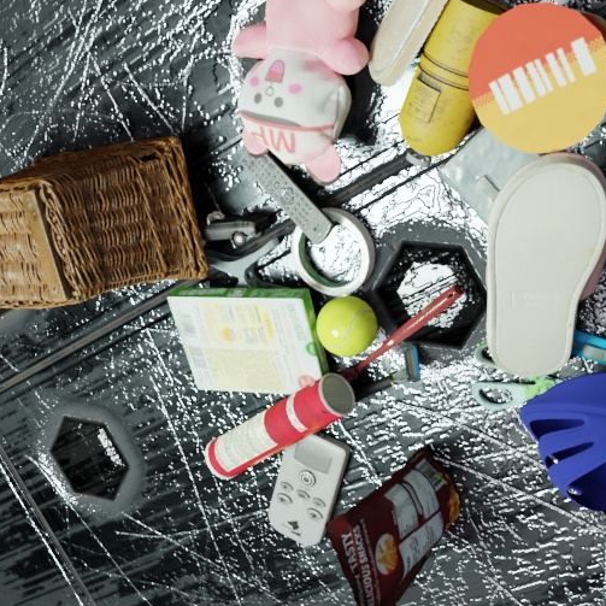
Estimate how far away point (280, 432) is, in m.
1.24
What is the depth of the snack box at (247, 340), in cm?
124.8
